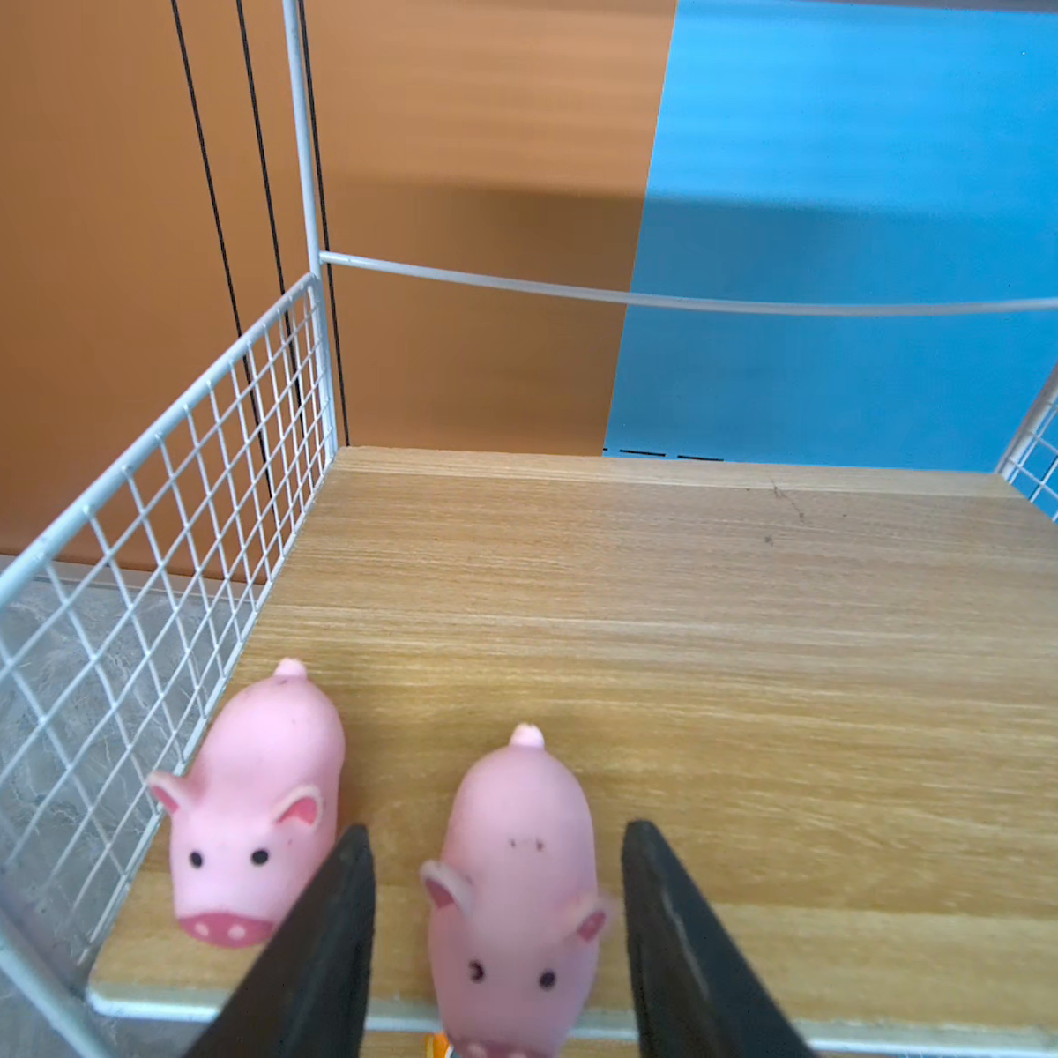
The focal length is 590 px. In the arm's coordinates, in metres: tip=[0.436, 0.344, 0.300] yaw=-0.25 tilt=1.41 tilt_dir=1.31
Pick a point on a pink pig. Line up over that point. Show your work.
Pink pig: pixel (515, 916)
Spot straight below the gripper: (489, 882)
Offset right in the image: about 0.004 m
Offset up in the image: about -0.005 m
Image right, in the arm's axes = (cos(yaw), sin(yaw)) = (cos(-0.25), sin(-0.25)) = (0.969, -0.247)
Image up, in the arm's axes = (-sin(yaw), cos(yaw)) = (0.247, 0.969)
Move = offset right * image right + offset up * image up = 0.004 * (0.969, -0.247) + (-0.005) * (0.247, 0.969) = (0.003, -0.006) m
New position = tip + move = (0.436, 0.344) + (0.003, -0.006) = (0.439, 0.338) m
Length of the move = sqrt(0.003^2 + (-0.006)^2) = 0.007 m
Lined up to begin with (within 0.02 m)? 0.007 < 0.02, so yes
